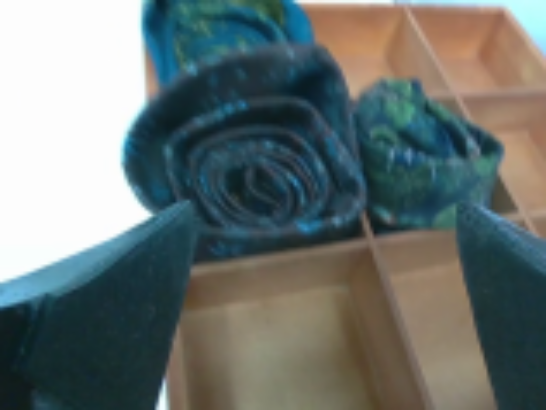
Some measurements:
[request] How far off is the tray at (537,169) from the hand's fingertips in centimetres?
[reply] 21.4 centimetres
